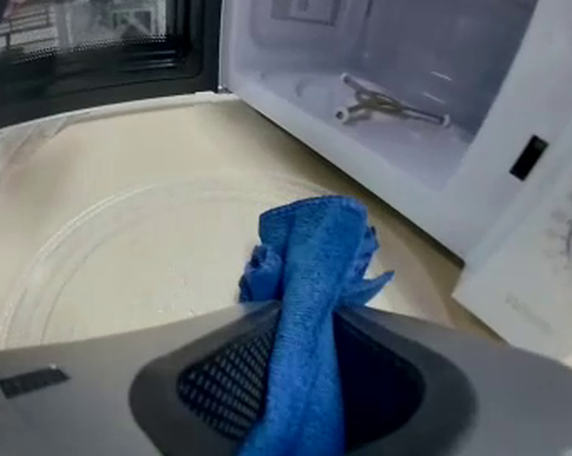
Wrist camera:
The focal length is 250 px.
Prompt: How far is the surface at (223, 196) from the plate at (102, 253), in centimeters? Roughly is fine.
Response: 9cm

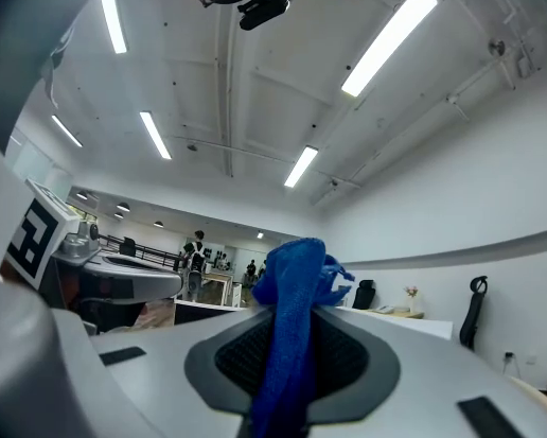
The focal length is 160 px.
Prompt: How far is the surface at (401, 197) from the cloth at (289, 348), in centimeters? Roughly is fine.
Response: 269cm

